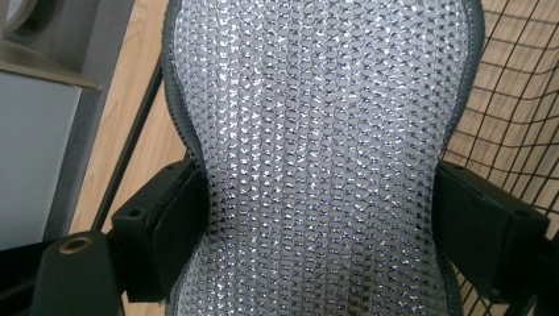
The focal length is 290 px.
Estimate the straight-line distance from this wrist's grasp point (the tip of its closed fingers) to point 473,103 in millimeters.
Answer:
127

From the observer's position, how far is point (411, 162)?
0.079 metres

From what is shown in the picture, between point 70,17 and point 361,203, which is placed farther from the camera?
point 70,17

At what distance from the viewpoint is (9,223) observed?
1265 mm

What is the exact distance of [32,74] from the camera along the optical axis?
1.135 meters

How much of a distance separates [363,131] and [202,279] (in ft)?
0.209

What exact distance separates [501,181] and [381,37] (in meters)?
0.143

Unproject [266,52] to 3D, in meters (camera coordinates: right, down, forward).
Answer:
(-0.003, -0.028, 0.076)

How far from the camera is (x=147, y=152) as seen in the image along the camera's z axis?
0.919 feet

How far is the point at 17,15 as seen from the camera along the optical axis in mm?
1537

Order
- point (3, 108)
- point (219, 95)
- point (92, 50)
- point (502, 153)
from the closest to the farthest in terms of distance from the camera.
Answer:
point (219, 95) → point (502, 153) → point (3, 108) → point (92, 50)

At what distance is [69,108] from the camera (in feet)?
4.158

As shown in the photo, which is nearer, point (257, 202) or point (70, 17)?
point (257, 202)

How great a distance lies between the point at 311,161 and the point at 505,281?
0.170 ft

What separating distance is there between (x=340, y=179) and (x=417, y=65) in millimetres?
36

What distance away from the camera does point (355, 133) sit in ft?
0.255

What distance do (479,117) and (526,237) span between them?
132 mm

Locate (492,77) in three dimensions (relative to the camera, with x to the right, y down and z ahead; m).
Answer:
(0.124, -0.047, 0.165)

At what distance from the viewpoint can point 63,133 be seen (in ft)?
4.236

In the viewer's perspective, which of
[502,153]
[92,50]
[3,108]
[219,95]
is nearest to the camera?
[219,95]

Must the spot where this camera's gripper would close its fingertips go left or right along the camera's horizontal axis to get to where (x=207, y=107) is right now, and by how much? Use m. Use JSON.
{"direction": "left", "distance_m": 0.029}

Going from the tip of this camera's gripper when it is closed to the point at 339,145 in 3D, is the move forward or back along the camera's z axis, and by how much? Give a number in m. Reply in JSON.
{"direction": "back", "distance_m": 0.035}

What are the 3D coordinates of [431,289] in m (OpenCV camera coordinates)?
(0.044, 0.038, 0.083)

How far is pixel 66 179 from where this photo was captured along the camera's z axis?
1.399m

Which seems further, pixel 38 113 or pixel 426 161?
pixel 38 113

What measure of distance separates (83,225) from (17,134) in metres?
1.190

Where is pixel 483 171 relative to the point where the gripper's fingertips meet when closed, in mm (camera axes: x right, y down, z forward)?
(111, 1, 55)
